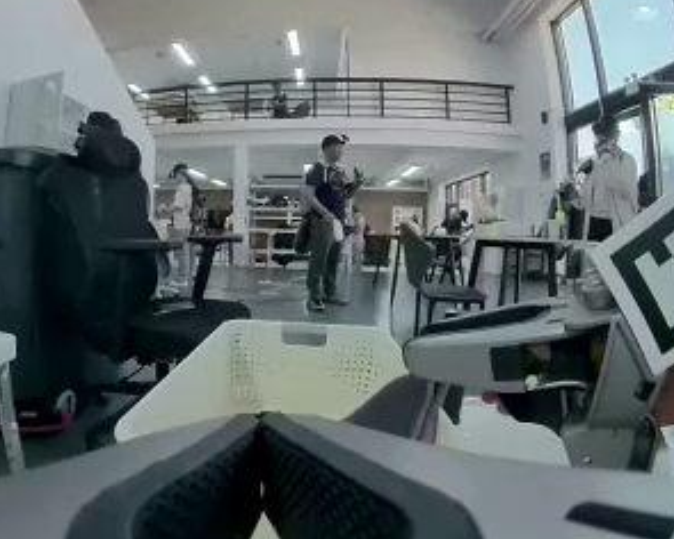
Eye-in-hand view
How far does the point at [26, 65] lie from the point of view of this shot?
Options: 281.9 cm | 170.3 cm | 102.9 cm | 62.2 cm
170.3 cm

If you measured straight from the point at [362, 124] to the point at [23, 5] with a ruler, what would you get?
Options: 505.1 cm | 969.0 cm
505.1 cm

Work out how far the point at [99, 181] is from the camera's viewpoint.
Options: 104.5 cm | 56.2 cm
104.5 cm

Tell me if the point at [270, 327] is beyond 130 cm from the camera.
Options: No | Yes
No

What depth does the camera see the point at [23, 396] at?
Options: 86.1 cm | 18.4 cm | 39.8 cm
86.1 cm

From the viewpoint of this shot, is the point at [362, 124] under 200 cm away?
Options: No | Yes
No

